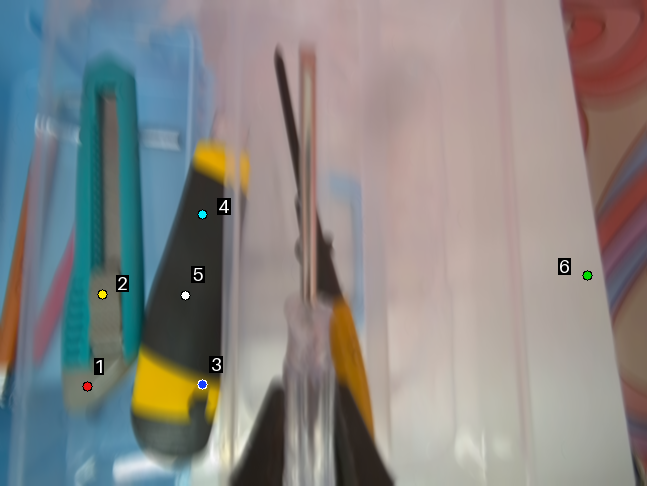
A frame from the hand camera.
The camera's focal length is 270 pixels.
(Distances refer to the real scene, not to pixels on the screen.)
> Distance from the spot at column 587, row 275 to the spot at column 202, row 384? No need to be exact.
Roughly 0.38 metres.
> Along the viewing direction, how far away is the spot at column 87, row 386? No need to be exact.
I'd say 0.12 metres.
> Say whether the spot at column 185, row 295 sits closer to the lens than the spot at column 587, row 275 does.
yes
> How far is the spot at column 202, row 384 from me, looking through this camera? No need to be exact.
I'd estimate 0.12 metres.
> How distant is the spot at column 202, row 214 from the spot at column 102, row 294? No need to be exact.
Close to 0.06 metres.
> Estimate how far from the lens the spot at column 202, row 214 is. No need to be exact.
Roughly 0.13 metres.
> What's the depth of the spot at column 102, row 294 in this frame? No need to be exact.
The depth is 0.12 metres.
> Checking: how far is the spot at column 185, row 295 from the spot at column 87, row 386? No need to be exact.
0.06 metres or so.
